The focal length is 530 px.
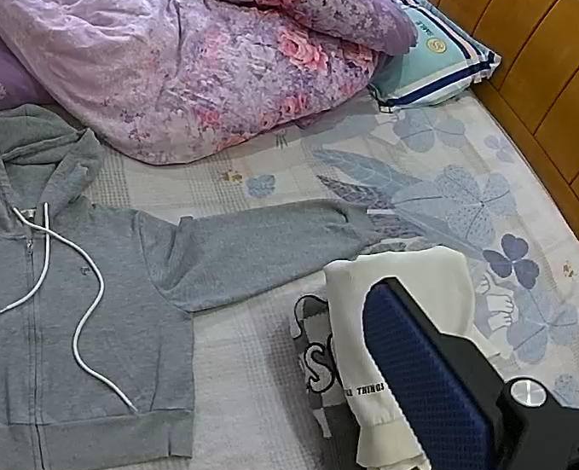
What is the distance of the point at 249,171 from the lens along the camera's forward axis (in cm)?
105.6

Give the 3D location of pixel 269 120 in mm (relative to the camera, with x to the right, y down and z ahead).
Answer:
(-40, -232, 1060)

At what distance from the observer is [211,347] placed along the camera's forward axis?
810 millimetres

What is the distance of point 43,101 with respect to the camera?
3.170 ft

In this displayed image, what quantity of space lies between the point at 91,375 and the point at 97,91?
552mm

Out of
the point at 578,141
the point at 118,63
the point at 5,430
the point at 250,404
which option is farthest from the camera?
the point at 578,141

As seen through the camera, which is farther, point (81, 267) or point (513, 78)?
point (513, 78)

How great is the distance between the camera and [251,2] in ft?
3.650

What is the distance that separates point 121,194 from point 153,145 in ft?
0.397

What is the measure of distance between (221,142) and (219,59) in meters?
0.173

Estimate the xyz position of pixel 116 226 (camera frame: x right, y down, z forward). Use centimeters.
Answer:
(-29.8, -1.2, 88.1)

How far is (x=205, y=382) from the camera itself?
774mm

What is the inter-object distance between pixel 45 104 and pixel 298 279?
0.620m

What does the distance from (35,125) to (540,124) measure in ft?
4.081

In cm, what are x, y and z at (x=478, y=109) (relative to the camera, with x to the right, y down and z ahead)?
(55.9, -32.8, 142.4)

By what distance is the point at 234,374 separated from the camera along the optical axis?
2.615 ft

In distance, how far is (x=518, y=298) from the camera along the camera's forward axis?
42.20 inches

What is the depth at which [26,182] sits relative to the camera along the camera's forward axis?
0.861m

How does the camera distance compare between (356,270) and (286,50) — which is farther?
(286,50)

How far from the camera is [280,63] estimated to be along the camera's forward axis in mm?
1063

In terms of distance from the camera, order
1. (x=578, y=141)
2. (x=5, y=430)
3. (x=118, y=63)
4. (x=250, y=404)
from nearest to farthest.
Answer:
(x=5, y=430) → (x=250, y=404) → (x=118, y=63) → (x=578, y=141)

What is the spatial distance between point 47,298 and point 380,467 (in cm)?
56.3

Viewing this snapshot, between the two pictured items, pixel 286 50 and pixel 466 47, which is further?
pixel 466 47
